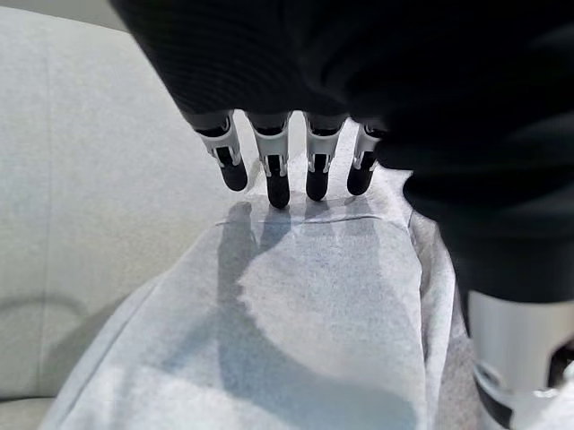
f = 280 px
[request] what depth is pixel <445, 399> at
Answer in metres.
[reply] around 0.121m
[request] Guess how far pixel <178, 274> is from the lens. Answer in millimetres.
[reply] around 137mm
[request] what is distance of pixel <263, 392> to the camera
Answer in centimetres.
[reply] around 10.5cm
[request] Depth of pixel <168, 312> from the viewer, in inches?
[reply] around 4.9in
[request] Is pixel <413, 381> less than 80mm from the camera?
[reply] no
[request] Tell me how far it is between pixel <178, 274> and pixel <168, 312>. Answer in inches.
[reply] around 0.8in
